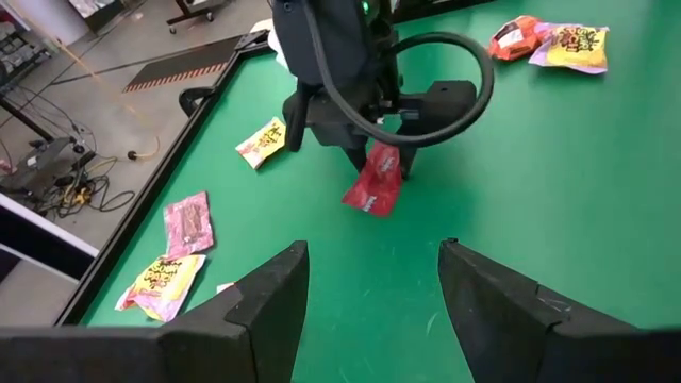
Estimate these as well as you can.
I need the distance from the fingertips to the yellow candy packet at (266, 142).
41.0 centimetres.

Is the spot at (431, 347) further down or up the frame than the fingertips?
Down.

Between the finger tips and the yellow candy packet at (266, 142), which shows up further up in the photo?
The yellow candy packet at (266, 142).

